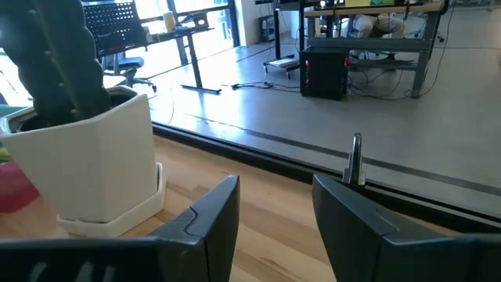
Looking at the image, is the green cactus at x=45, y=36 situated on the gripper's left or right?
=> Left
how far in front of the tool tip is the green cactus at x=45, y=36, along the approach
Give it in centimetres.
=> Roughly 14 cm
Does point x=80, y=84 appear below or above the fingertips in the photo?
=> Above
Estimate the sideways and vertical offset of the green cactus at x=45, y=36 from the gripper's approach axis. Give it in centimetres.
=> 19 cm to the left / 6 cm up
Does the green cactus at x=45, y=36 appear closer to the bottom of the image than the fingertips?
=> No
